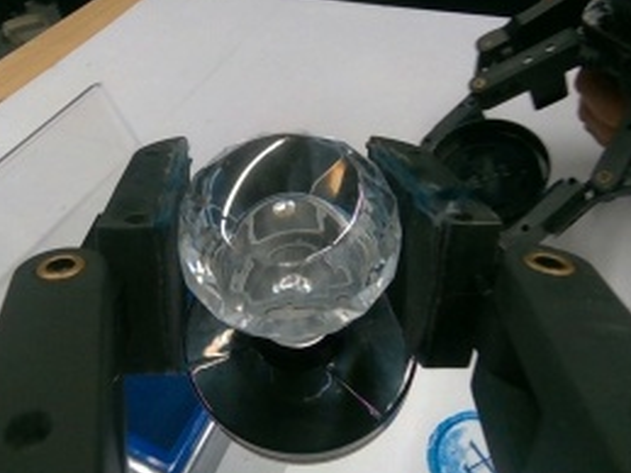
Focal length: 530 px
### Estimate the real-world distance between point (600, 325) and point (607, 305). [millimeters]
approx. 5 millimeters

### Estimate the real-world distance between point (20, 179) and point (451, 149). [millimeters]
approx. 204 millimeters

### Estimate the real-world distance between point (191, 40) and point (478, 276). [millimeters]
approx. 458 millimeters

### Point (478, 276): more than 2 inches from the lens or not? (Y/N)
Y

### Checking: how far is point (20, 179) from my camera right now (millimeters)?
approx. 225 millimeters

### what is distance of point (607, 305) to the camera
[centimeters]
approx. 7.3 centimeters

